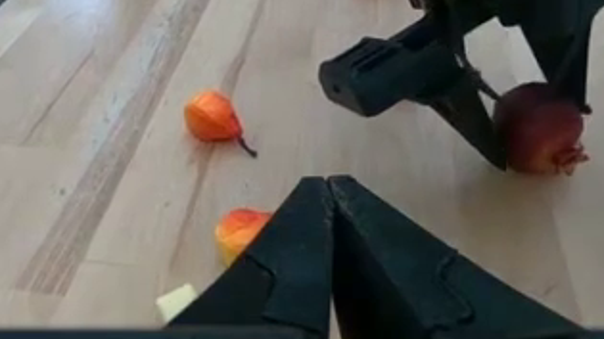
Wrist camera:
how wide would u say the orange-red toy fruit seen at <539, 121> is
Give it in centimetres.
4.2 cm.

